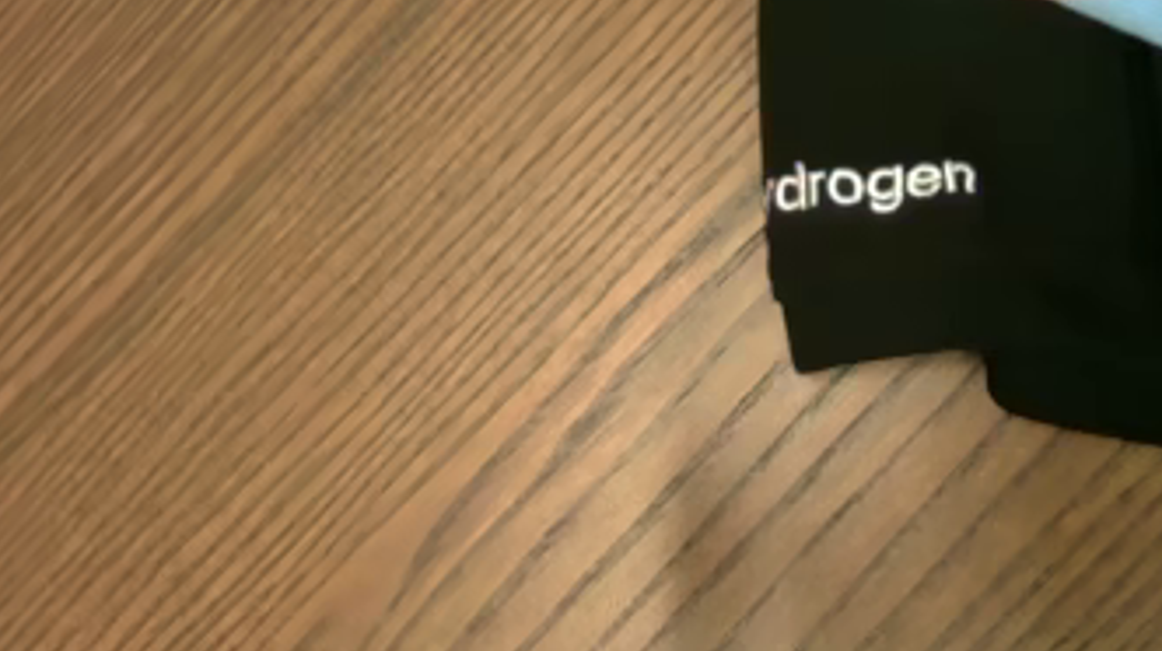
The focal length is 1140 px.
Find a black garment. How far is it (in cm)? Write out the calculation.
Pixel: (1156, 243)
Endpoints: (988, 384), (1145, 48)
Size in pixels = √((1145 - 988)² + (384 - 48)²) = 371 px
Actual size ≈ 7.0 cm
Distance = focal length · actual size / size in pixels = 1140 · 7.0 / 371 = 21.5 cm
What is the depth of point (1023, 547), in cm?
22.4
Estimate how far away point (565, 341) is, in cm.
24.3
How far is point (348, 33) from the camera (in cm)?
25.6
